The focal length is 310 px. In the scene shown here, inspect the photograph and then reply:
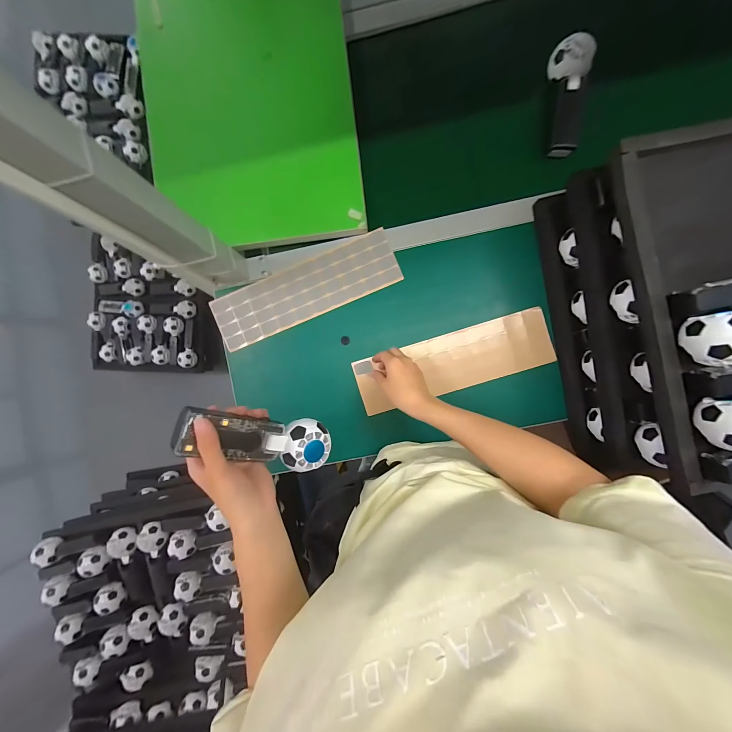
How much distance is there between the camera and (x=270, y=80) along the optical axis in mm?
594

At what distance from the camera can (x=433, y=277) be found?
1.823ft

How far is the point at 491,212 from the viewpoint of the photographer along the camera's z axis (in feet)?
1.739

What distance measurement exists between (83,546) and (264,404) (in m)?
0.743

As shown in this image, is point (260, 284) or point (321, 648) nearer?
point (321, 648)

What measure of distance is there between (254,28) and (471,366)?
0.719 meters

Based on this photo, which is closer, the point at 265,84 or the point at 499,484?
the point at 499,484

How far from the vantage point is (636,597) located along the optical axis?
17.9cm

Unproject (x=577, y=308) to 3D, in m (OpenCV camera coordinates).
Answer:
(0.337, -0.091, 0.493)

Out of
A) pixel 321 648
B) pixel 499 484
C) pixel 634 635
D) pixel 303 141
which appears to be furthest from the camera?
pixel 303 141

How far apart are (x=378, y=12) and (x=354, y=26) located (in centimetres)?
5.3

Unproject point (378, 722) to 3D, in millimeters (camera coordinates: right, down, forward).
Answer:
(7, 193, 167)

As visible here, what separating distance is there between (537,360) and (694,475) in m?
0.236

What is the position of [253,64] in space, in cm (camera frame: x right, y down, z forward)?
(-20.9, -55.7, 57.3)

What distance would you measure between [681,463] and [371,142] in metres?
0.764

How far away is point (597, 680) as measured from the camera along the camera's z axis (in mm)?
148

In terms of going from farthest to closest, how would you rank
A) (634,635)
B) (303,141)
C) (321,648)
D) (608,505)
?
1. (303,141)
2. (608,505)
3. (321,648)
4. (634,635)

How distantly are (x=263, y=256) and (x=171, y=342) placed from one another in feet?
2.535

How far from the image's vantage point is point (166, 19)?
1.680 ft

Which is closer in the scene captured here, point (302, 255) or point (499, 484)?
point (499, 484)

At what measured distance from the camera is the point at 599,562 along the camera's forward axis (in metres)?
0.203

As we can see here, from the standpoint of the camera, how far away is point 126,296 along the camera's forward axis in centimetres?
112.0

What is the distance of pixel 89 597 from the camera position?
734mm
